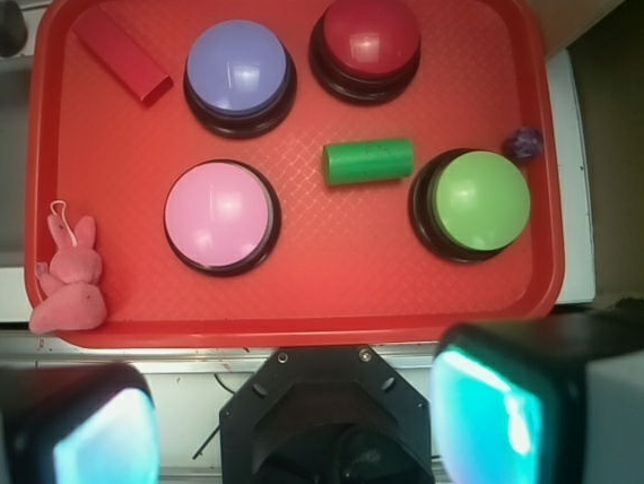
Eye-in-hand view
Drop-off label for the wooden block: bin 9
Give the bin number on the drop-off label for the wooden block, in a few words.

Bin 9

Depth of the tray @ (x=122, y=279) from the viewer?

27.1 centimeters

Which lies at the greater depth: the surface at (x=243, y=249) or the surface at (x=407, y=240)?

the surface at (x=407, y=240)

From the camera, how far is the green cylinder @ (x=370, y=161)?

26.6 centimeters

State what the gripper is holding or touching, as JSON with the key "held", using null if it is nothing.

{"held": null}

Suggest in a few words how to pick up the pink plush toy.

Pinch its soft body gently

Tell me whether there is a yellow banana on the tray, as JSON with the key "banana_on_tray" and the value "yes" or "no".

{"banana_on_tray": "no"}

For this image, determine the depth of the green button @ (x=478, y=200).

26.1 centimeters

